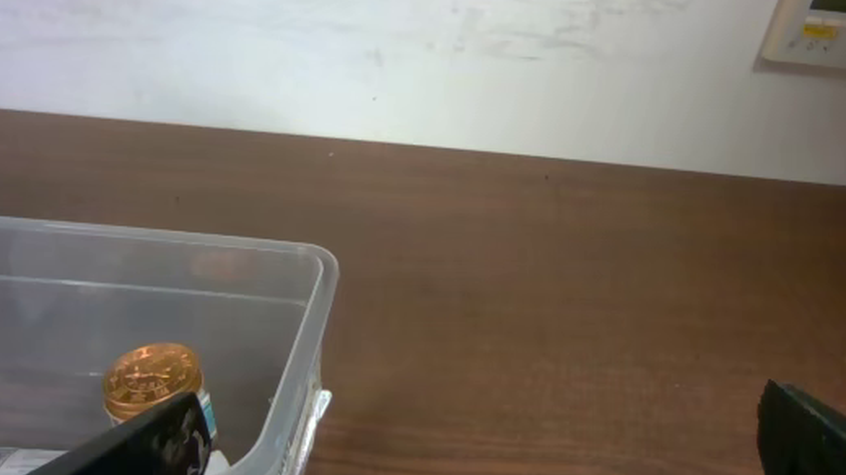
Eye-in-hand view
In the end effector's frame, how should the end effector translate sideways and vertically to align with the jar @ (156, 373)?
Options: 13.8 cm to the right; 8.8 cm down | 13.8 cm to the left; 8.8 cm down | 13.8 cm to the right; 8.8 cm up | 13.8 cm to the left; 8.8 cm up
13.8 cm to the left; 8.8 cm down
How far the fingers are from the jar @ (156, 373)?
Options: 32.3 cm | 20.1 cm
20.1 cm
